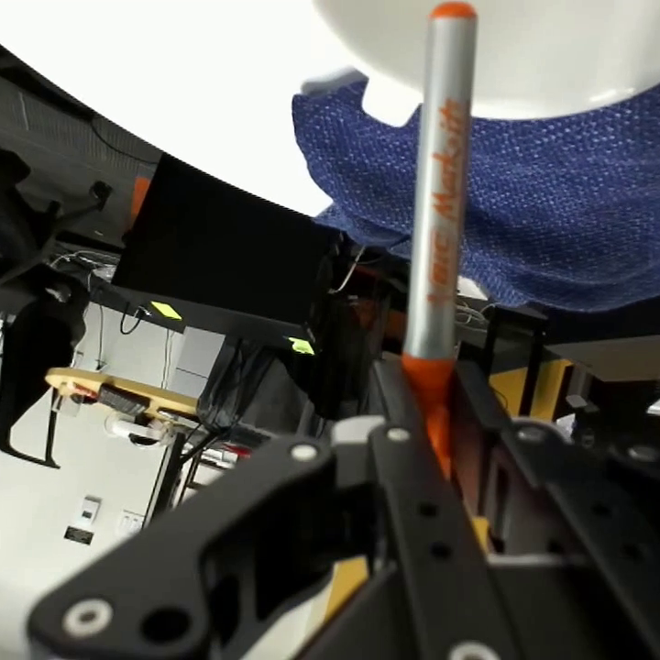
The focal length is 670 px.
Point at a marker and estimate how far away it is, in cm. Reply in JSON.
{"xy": [445, 131], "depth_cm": 14.7}
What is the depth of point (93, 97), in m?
0.406
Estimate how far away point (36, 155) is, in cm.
243.8
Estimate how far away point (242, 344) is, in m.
1.942
